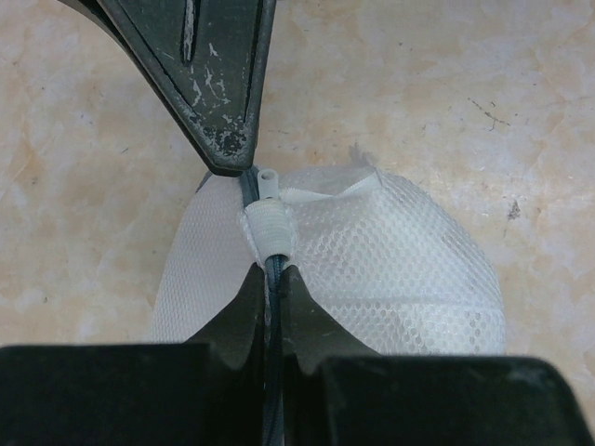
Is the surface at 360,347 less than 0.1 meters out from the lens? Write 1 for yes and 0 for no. 1
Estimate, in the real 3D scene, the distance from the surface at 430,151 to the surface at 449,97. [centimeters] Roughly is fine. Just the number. 4
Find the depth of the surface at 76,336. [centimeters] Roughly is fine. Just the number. 28
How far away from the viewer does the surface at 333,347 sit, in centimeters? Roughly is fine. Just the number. 8
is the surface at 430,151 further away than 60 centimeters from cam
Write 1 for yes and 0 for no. 0
